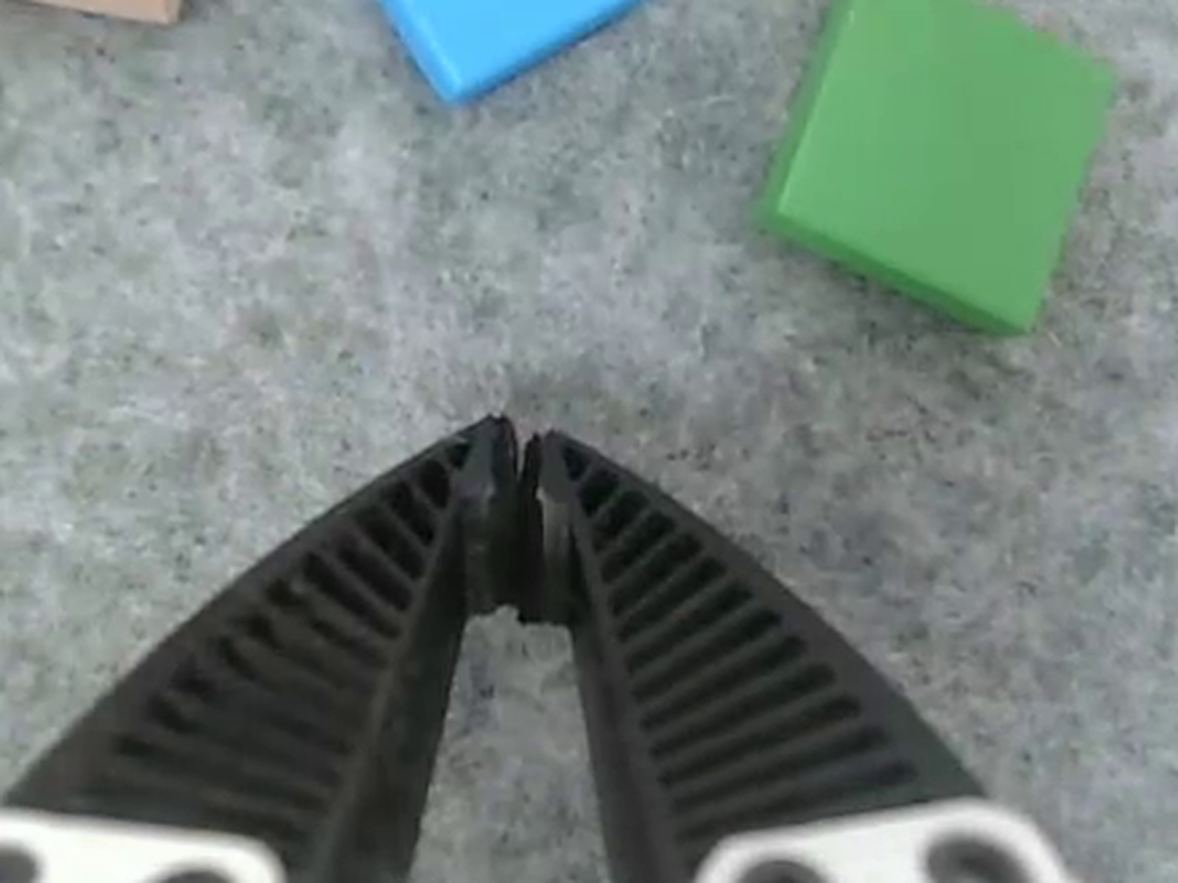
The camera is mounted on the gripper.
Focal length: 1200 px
To grasp the green square, the gripper must open about four centimetres.
The camera is separated from the green square by fourteen centimetres.
